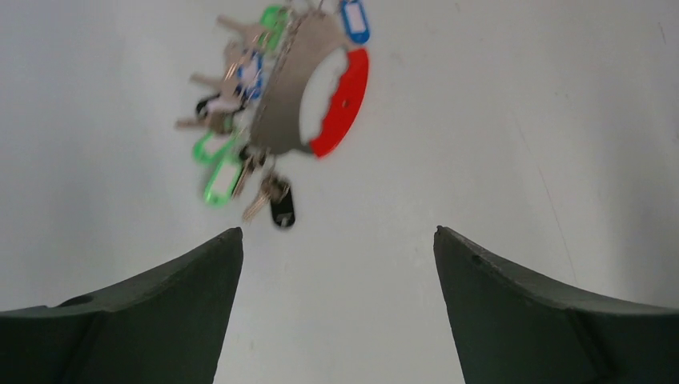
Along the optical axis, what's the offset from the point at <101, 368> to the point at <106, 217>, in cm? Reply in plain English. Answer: Roughly 24.6 centimetres.
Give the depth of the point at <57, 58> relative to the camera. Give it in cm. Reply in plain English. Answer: I'd estimate 30.9 centimetres.
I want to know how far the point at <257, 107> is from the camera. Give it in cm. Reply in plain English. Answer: About 32.8 centimetres from the camera.
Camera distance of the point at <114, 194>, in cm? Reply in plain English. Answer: Roughly 31.1 centimetres.
